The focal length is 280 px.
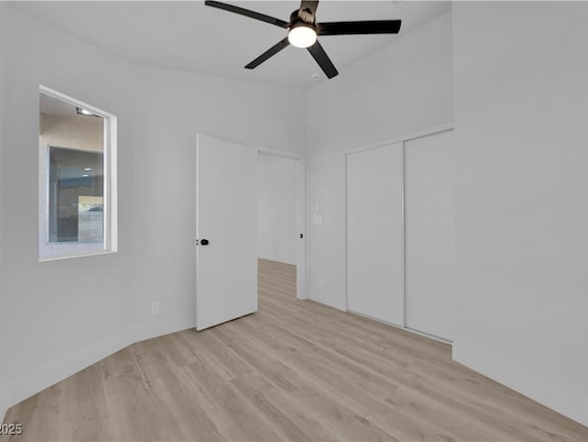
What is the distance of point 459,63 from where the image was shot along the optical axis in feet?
7.63

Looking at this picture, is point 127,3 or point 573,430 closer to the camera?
point 573,430

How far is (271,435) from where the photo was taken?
159 centimetres

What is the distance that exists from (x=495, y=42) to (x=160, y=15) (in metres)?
2.62

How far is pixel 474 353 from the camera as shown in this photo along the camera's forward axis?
2.22 metres

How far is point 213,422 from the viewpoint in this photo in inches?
66.5

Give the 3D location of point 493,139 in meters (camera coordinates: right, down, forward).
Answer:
(1.48, -0.61, 2.10)

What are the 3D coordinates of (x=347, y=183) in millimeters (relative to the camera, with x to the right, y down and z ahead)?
(704, -488, 3708)

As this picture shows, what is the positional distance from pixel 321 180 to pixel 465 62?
2.13 m

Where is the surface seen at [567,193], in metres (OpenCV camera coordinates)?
(1.65, -0.17, 1.71)

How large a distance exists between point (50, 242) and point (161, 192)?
1035mm

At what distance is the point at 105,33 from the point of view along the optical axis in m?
2.42

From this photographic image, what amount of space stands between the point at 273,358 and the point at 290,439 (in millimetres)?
913

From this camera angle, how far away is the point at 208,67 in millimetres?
3164

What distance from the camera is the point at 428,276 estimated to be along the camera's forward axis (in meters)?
2.89

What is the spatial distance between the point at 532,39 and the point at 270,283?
457 centimetres

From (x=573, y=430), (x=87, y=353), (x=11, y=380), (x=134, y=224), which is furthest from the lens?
(x=134, y=224)

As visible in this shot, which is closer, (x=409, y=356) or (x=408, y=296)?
(x=409, y=356)

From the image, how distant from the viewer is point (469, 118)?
2.26 m

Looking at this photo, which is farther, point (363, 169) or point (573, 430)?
point (363, 169)

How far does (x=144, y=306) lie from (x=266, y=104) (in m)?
2.85

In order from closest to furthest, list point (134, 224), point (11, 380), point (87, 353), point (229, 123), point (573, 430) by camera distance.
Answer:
1. point (573, 430)
2. point (11, 380)
3. point (87, 353)
4. point (134, 224)
5. point (229, 123)

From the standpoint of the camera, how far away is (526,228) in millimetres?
1909
